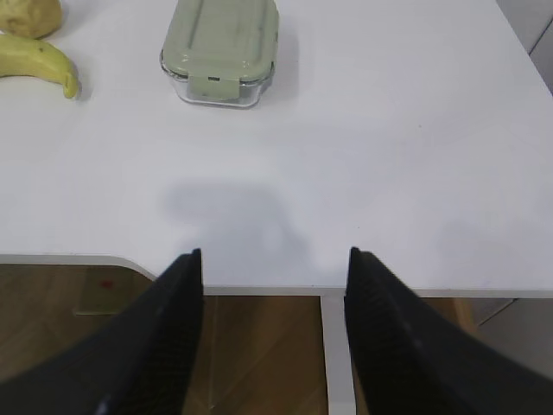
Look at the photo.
With the gripper as reference, the green lid sits to the left.
In the left-right direction, the banana at <23, 56> is displaced from the claw by 0.234 m left.
The axial distance from the jaws to the banana at <23, 56> is 0.334 m.
